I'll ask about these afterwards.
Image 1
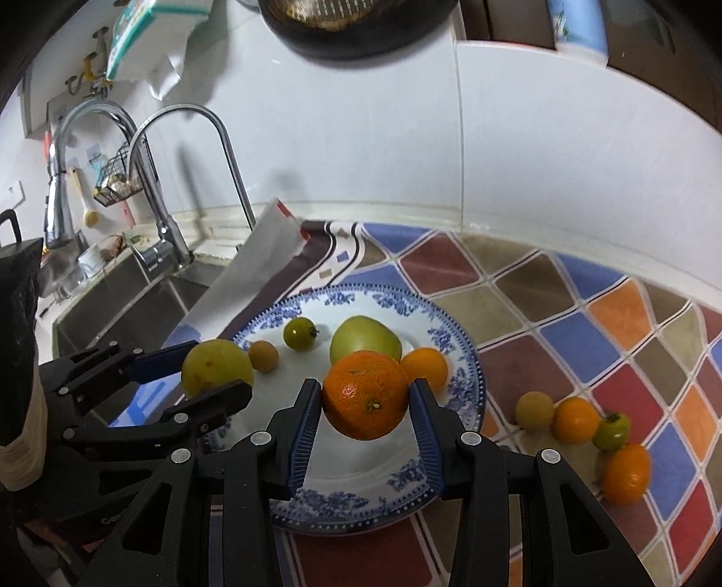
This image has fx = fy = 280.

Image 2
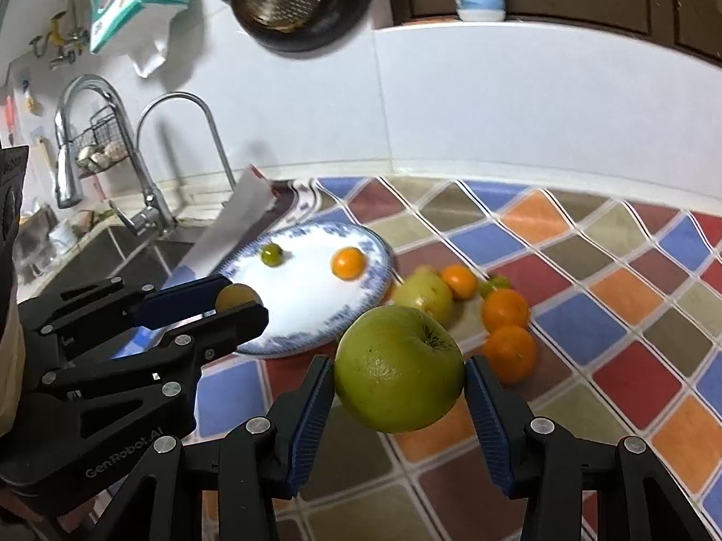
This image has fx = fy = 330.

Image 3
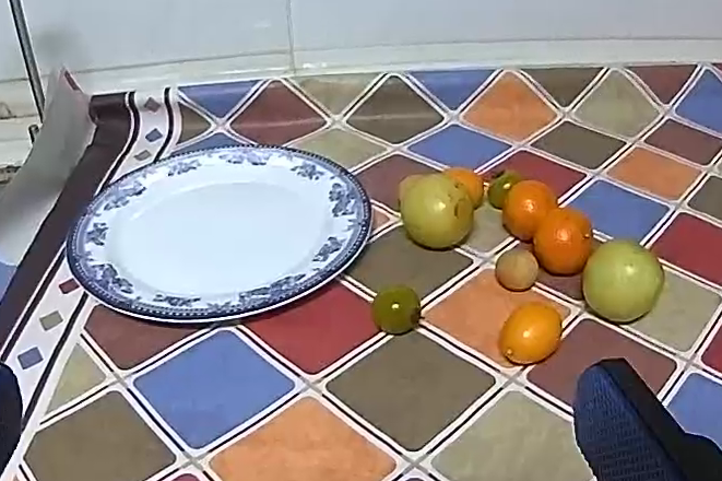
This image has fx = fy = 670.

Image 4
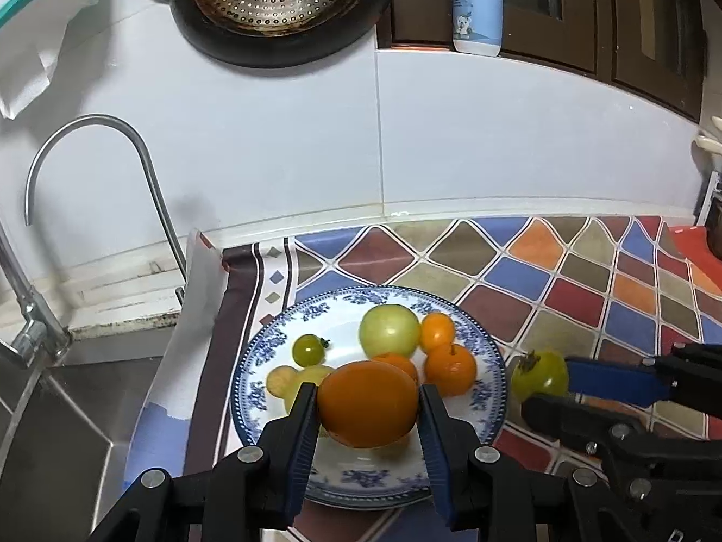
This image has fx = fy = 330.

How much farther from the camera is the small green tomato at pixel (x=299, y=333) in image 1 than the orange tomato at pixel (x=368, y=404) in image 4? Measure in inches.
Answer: 4.7
